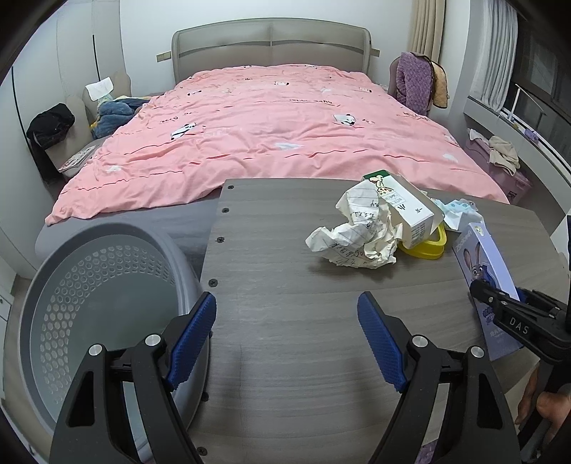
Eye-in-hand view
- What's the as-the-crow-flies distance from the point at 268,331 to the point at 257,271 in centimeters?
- about 5.5 centimeters
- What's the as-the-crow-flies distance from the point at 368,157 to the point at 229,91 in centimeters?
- about 93.3 centimeters
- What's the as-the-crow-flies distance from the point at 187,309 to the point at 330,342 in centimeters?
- about 10.9 centimeters
